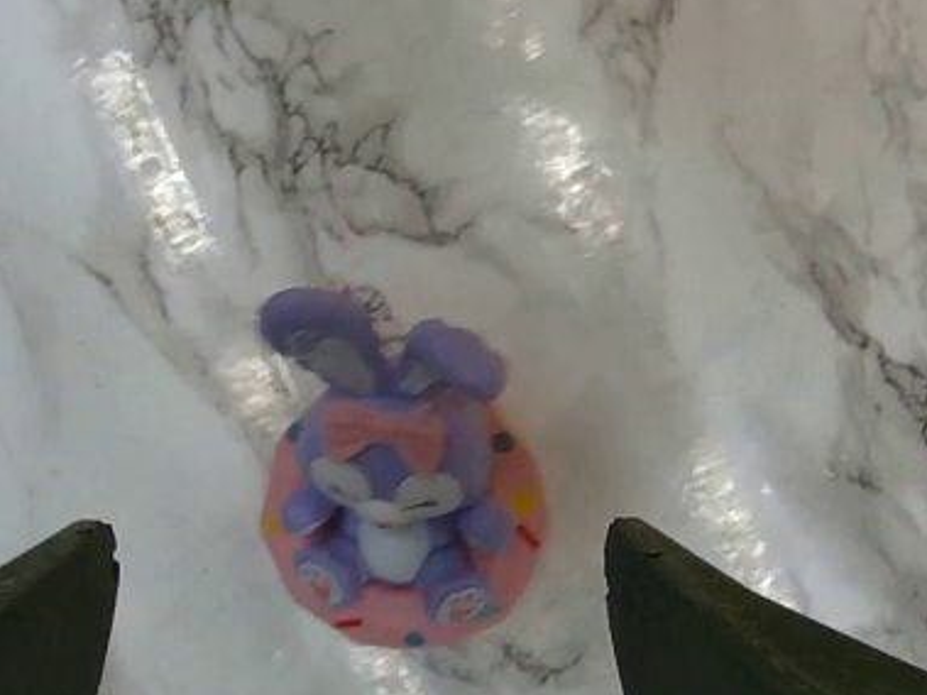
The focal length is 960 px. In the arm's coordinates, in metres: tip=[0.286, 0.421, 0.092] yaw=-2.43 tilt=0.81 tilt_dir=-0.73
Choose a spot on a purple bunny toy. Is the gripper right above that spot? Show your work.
Purple bunny toy: pixel (392, 507)
Going straight down, the gripper lands at: (385, 509)
Error right in the image ≈ 0.001 m
Error up in the image ≈ -0.001 m
Image right, in the arm's axes = (cos(yaw), sin(yaw)) = (cos(-2.43), sin(-2.43)) = (-0.757, -0.653)
Image up, in the arm's axes = (-sin(yaw), cos(yaw)) = (0.653, -0.757)
Move = error right · image right + error up · image up = 0.001 · (-0.757, -0.653) + (-0.001) · (0.653, -0.757) = (-0.001, 0.000) m
Target = tip + move = (0.286, 0.421) + (-0.001, 0.000) = (0.285, 0.421) m
Length of the move = √((-0.001)² + 0.000²) = 0.001 m
Lined up (within 0.02 m)? 0.001 < 0.02, so yes
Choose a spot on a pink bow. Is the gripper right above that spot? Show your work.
Pink bow: pixel (353, 424)
Going straight down, the gripper lands at: (385, 509)
Error right in the image ≈ -0.003 m
Error up in the image ≈ 0.016 m
Image right, in the arm's axes = (cos(yaw), sin(yaw)) = (cos(-2.43), sin(-2.43)) = (-0.757, -0.653)
Image up, in the arm's axes = (-sin(yaw), cos(yaw)) = (0.653, -0.757)
Move = error right · image right + error up · image up = -0.003 · (-0.757, -0.653) + 0.016 · (0.653, -0.757) = (0.013, -0.010) m
Target = tip + move = (0.286, 0.421) + (0.013, -0.010) = (0.299, 0.411) m
Length of the move = √(0.013² + (-0.010)²) = 0.016 m
Lined up (within 0.02 m)? 0.016 < 0.02, so yes
